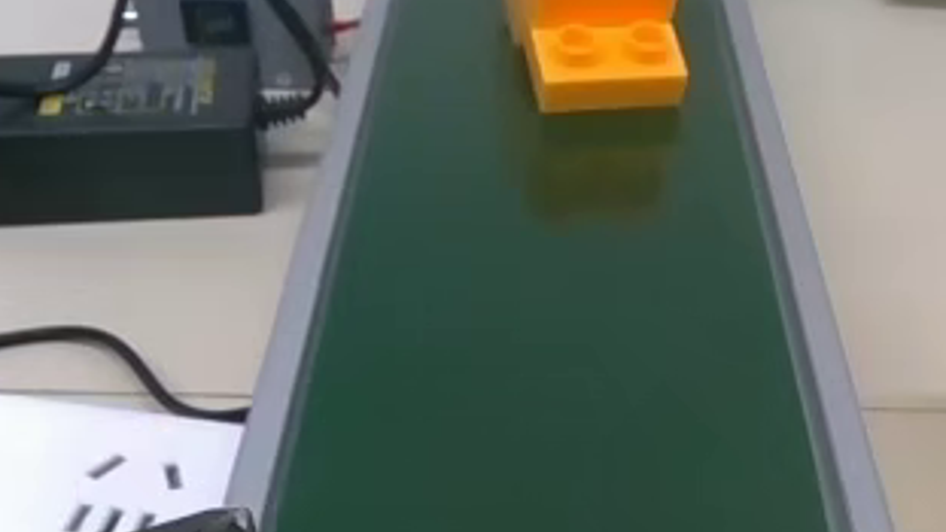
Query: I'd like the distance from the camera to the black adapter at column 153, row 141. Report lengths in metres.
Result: Looks like 0.345 m.
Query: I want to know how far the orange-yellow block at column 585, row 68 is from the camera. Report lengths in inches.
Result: About 10.4 in.
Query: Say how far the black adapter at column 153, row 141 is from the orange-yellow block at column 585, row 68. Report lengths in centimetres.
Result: They're about 14.7 cm apart.
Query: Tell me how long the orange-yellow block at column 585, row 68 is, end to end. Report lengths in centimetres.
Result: Best guess, 3.4 cm.
